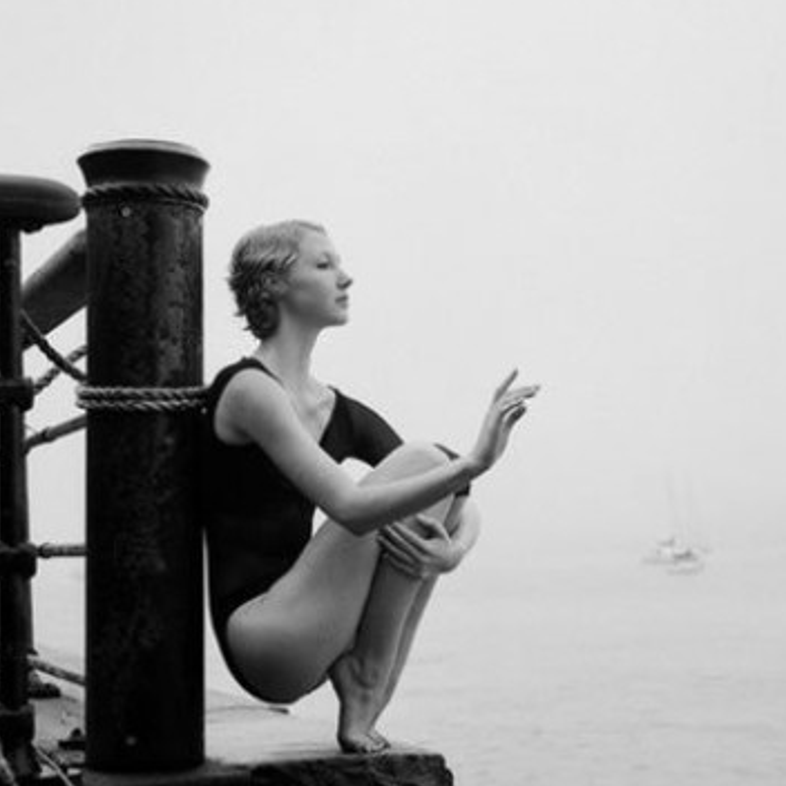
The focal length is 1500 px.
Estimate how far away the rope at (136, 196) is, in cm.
298.4
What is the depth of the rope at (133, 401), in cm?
299.0
